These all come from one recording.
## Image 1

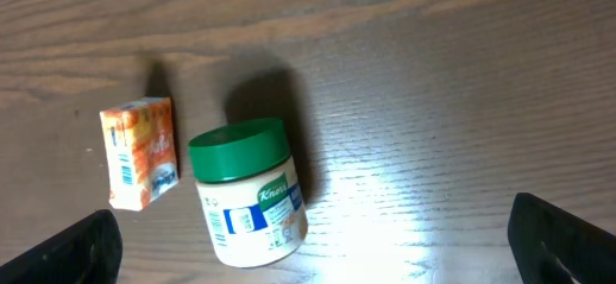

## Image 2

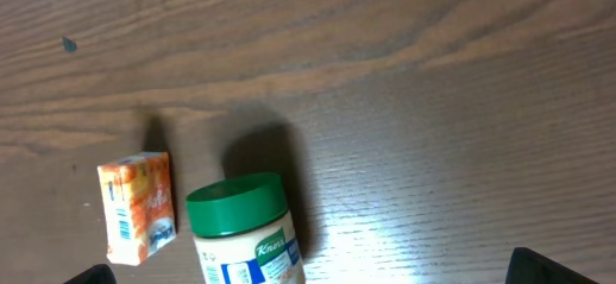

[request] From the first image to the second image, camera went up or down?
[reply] Up.
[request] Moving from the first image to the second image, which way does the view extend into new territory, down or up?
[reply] Up.
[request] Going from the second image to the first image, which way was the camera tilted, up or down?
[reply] Down.
